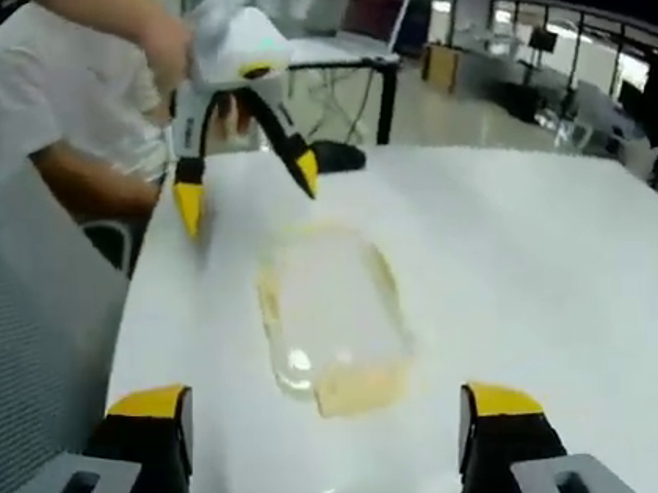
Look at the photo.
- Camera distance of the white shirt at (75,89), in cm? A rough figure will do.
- I'd say 44 centimetres.
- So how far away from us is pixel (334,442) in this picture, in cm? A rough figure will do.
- About 19 centimetres from the camera.
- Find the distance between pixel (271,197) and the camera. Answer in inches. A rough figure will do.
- 16 inches, roughly.
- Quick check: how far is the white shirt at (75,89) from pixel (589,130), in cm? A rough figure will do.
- Around 329 centimetres, point to point.
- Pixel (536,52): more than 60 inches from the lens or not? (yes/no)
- yes
